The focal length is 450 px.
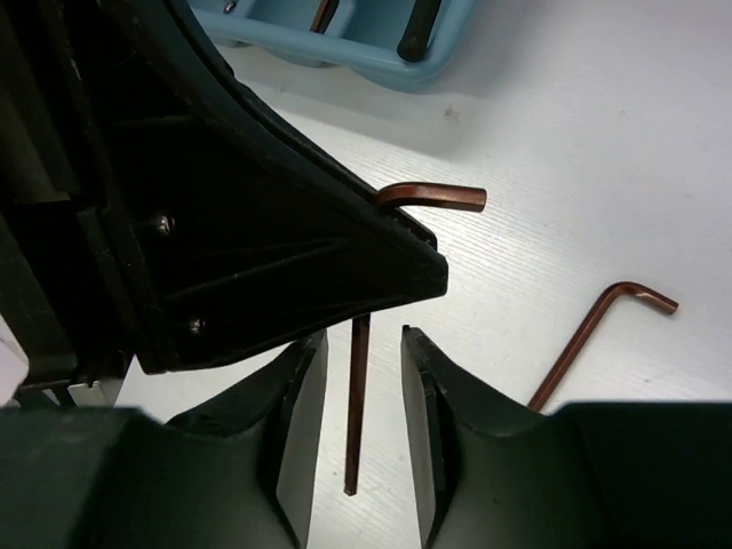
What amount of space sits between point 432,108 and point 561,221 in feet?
0.520

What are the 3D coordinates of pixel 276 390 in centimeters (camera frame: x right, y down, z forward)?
(-1.7, 2.3, 8.9)

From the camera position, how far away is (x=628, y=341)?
32.4 cm

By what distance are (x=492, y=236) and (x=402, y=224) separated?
0.843 feet

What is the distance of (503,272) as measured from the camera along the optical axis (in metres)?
0.365

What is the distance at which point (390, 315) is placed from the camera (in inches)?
15.37

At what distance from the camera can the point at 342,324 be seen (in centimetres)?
40.5

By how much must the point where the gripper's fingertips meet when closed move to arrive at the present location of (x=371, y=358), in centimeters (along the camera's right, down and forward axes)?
(0.8, 5.3, 23.9)

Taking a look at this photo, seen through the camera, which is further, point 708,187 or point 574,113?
point 574,113

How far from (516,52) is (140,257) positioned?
408 mm

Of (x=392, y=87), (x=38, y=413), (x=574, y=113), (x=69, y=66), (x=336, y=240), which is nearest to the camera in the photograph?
(x=38, y=413)

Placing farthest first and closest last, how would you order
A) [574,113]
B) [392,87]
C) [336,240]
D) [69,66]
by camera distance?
[392,87] → [574,113] → [336,240] → [69,66]

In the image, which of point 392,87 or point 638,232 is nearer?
point 638,232

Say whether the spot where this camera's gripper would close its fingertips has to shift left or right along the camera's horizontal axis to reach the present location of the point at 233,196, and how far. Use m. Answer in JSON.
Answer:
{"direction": "left", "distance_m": 0.030}

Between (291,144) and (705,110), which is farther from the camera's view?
(705,110)

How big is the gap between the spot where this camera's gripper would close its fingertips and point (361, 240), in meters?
0.041

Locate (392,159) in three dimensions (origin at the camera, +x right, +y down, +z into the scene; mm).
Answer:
(29, -106, 423)

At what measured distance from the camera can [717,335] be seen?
0.306m

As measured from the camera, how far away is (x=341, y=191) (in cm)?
11.7

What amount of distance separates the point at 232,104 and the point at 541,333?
306mm

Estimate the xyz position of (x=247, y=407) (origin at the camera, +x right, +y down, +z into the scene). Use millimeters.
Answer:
(-20, 24, 80)

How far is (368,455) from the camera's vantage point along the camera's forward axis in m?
0.370

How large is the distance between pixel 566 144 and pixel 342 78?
0.231 m

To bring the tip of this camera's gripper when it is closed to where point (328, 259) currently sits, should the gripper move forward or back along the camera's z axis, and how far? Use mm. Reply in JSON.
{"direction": "back", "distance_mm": 28}

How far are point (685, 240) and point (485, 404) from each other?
1.077 feet

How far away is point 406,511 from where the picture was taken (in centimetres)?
35.1

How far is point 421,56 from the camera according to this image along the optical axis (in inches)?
12.64
